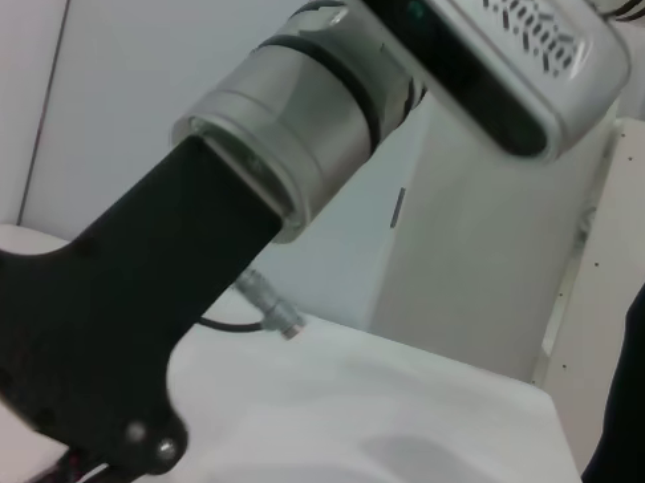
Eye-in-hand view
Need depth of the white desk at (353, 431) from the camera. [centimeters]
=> 55.8 centimeters
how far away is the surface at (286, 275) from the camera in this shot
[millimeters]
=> 873 millimeters
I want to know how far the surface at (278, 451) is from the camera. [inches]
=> 19.3 inches
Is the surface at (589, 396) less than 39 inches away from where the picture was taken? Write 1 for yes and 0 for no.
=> 0
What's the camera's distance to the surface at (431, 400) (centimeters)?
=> 67.8 centimeters
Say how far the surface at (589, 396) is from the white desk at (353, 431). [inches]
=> 56.1 inches
